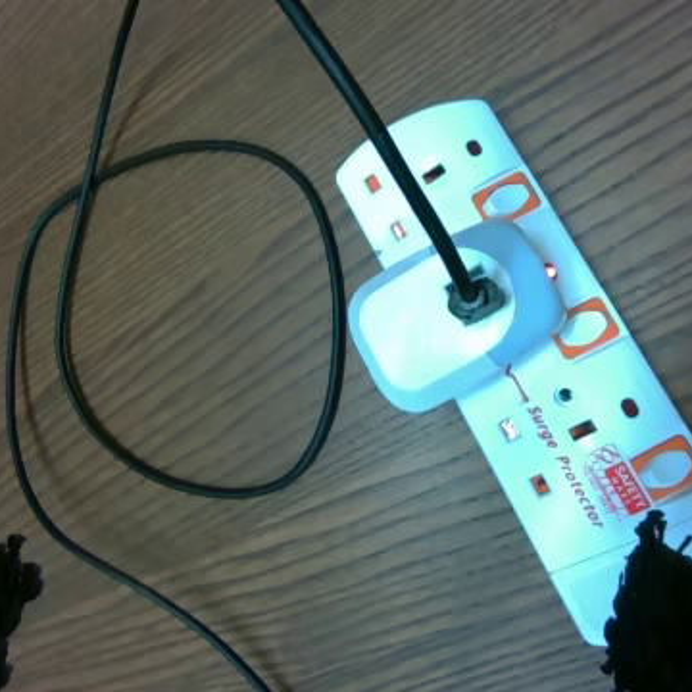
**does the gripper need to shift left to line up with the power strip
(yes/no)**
no

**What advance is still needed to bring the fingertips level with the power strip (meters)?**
The power strip is 0.114 metres ahead.

